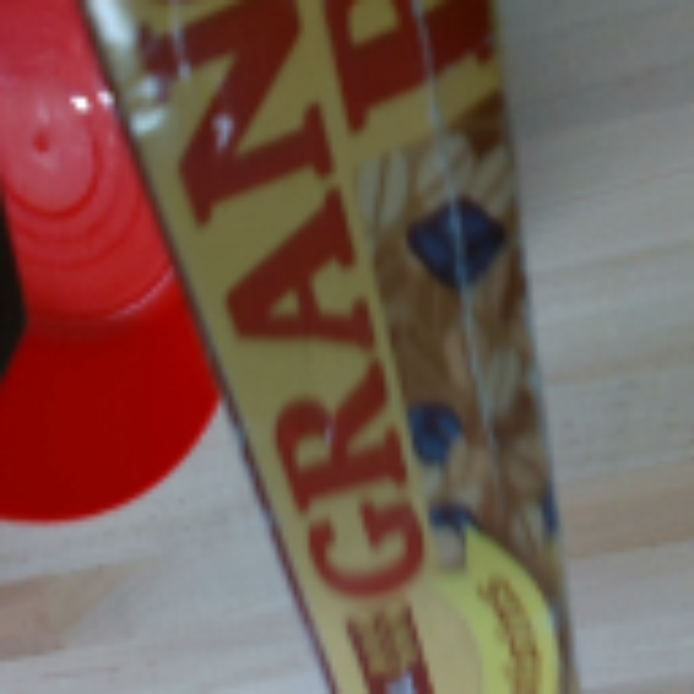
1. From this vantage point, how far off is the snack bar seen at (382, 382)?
About 75 mm
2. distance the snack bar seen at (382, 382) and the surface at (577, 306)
About 176 mm
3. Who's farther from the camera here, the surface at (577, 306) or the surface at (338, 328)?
The surface at (577, 306)
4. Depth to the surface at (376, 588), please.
About 91 mm
